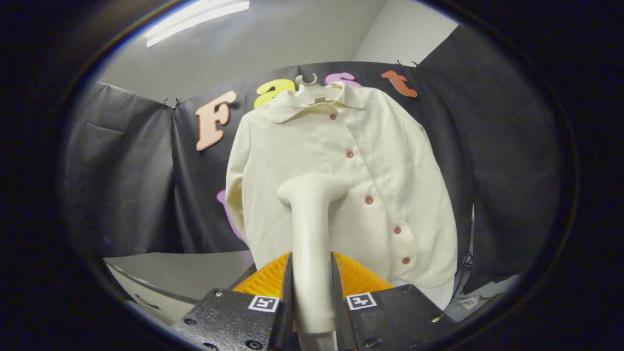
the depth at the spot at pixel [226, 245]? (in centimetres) 63.3 centimetres
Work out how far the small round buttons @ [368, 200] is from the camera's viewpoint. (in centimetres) 28.1 centimetres
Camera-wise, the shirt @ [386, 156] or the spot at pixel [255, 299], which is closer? the spot at pixel [255, 299]
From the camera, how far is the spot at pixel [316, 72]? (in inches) 32.8 inches
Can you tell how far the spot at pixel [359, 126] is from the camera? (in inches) 13.4 inches
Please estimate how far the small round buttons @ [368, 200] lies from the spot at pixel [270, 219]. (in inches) 6.9 inches
